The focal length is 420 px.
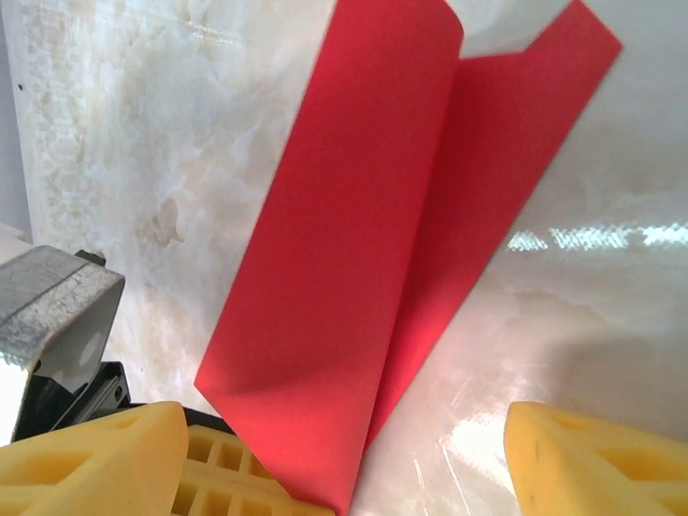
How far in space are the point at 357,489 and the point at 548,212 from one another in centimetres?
11.3

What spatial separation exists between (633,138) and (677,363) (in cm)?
4.4

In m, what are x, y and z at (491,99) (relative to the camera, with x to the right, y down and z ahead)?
(0.035, -0.039, 0.100)

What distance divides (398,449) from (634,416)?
0.226 feet

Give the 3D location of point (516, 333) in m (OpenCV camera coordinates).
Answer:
(0.041, 0.017, 0.101)

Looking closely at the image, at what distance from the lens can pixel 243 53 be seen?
0.172 m

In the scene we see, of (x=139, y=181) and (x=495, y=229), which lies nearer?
(x=495, y=229)

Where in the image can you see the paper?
(355, 269)

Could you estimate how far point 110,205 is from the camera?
321 millimetres

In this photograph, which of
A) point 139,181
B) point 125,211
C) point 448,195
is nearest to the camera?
point 448,195

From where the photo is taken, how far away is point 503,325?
103mm

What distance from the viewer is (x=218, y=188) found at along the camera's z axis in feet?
0.647

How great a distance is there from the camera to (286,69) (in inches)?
6.03

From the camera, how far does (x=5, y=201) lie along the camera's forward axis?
0.602m

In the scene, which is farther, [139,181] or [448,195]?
[139,181]

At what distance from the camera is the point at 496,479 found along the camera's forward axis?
4.27 inches

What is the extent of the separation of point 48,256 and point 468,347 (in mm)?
111

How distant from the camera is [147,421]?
0.259 ft
